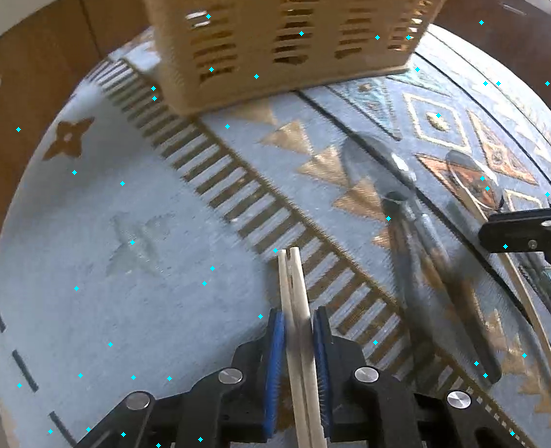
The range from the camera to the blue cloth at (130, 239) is 135mm.
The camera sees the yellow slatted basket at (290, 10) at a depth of 121mm.
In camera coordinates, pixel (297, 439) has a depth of 102mm.
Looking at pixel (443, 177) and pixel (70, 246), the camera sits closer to pixel (70, 246).
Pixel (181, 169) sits 151mm from the camera.
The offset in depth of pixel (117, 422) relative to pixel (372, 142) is -110mm.
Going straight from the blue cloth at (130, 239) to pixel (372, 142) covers 143mm.
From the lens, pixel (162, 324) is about 121mm away.
